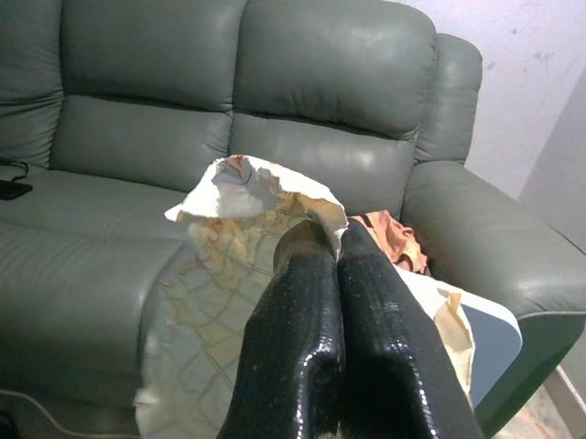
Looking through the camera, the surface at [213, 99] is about 1001 mm away.
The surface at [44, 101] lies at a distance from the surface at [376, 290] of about 1247 mm.
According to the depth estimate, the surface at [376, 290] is 63 mm from the camera.
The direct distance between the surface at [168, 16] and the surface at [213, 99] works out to 230 mm.
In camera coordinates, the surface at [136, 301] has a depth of 646 mm.
